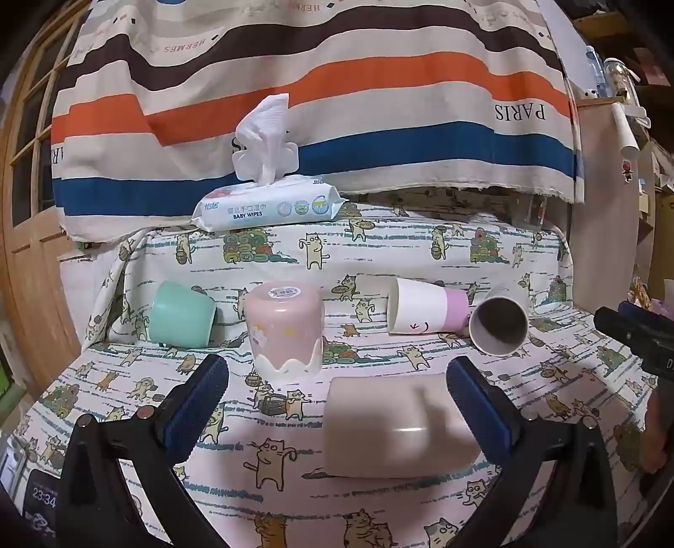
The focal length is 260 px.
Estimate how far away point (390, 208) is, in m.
0.470
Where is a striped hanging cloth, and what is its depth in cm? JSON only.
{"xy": [320, 84], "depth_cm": 33.9}
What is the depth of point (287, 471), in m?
0.155
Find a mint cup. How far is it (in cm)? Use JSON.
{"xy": [181, 314], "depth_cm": 30.4}
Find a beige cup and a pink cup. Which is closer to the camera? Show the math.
Beige cup: pixel (396, 430), depth ≈ 12.9 cm
Pink cup: pixel (287, 333), depth ≈ 24.2 cm
Comparison: 12.9 < 24.2
Closer to the camera: beige cup
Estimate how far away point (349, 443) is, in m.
0.133
